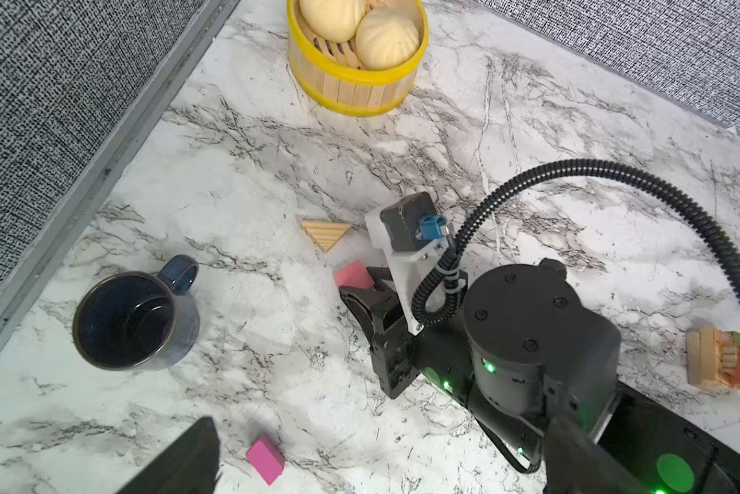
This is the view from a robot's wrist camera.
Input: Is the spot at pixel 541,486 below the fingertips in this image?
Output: yes
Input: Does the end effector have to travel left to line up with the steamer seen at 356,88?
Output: yes
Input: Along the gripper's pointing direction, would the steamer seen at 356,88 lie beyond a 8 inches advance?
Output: yes
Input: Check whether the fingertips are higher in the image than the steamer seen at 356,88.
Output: no
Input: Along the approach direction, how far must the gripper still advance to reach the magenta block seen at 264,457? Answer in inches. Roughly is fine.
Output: 5 inches
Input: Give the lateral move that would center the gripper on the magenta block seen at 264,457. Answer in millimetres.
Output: 91 millimetres left
